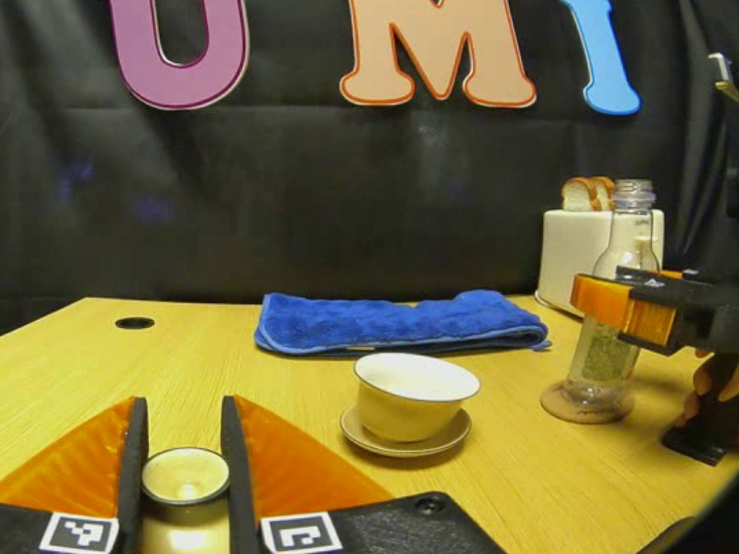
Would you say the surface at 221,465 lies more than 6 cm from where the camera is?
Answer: Yes
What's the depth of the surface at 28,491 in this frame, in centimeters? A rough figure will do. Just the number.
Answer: 7
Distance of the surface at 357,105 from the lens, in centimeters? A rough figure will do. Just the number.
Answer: 60
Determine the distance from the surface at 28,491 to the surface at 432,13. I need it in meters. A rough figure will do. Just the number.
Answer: 0.76
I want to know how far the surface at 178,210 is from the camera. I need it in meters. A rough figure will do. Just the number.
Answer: 0.60
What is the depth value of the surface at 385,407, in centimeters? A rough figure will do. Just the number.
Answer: 26
